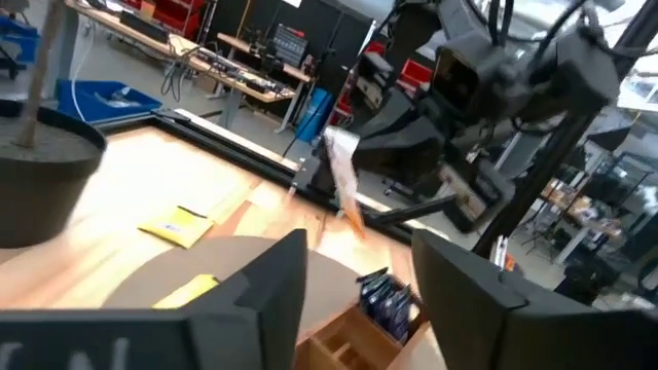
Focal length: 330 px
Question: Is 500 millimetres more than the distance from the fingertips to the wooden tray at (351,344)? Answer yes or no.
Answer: yes

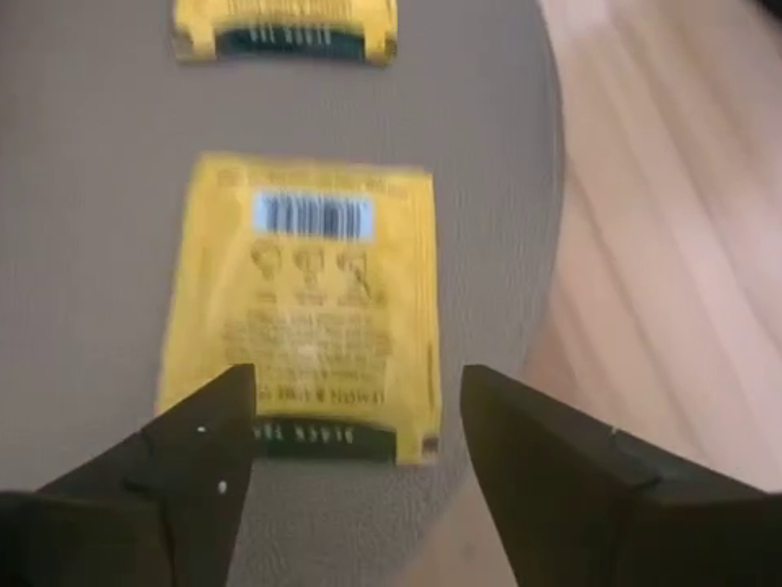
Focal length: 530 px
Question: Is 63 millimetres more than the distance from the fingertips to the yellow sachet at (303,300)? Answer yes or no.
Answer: yes

